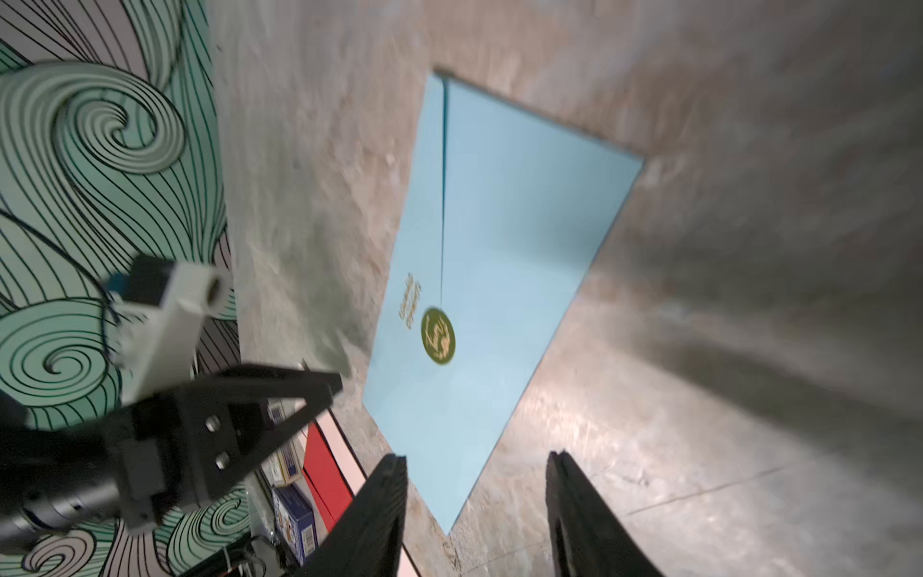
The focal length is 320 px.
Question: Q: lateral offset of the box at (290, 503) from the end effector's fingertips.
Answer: Left: 23.1 cm

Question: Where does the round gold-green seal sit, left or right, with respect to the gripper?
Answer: Left

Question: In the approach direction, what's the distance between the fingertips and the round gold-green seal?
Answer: 9.4 cm

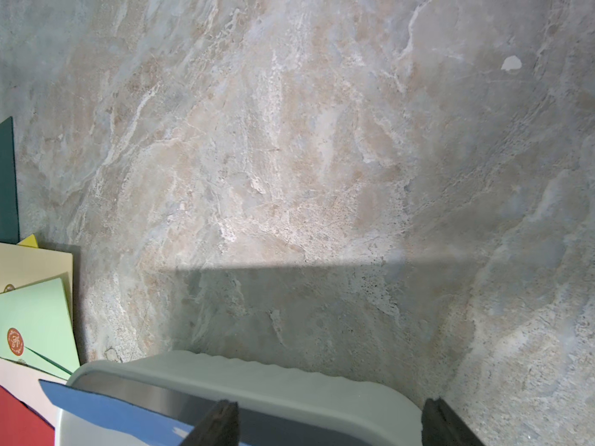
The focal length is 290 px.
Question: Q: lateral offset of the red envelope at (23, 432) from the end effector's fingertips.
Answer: Left: 33.3 cm

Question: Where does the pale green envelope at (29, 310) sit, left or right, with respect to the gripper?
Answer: Left

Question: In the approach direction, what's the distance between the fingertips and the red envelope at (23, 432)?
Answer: 13.4 cm

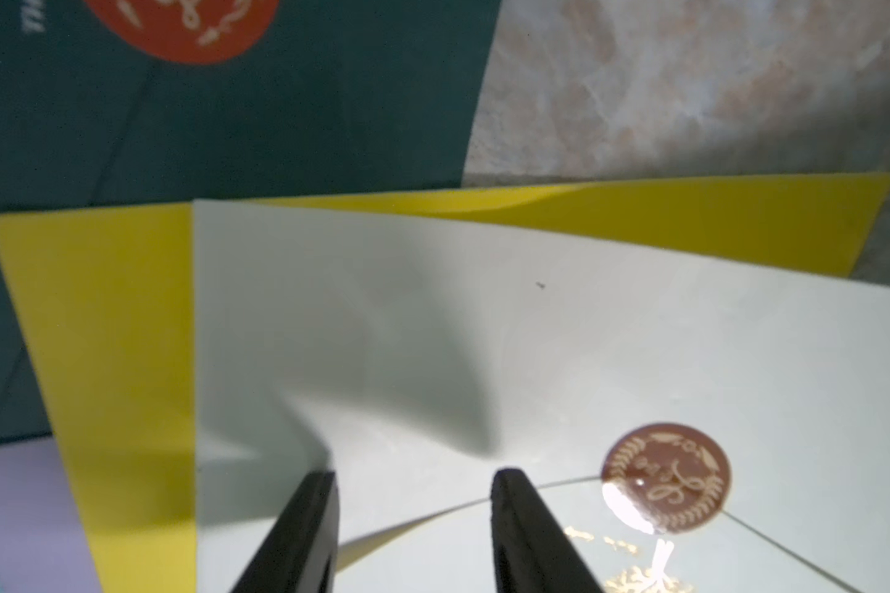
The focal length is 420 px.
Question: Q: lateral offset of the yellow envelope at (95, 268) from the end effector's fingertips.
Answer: Left: 6.3 cm

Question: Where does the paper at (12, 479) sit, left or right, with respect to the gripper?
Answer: Left

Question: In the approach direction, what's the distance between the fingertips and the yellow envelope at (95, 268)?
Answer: 0.9 cm

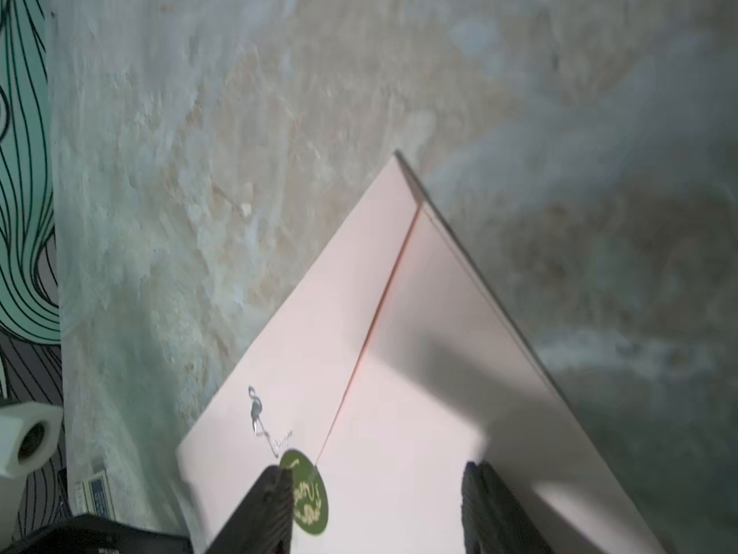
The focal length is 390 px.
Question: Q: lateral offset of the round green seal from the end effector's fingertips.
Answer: Left: 2.3 cm

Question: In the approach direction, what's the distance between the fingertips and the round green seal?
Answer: 3.3 cm

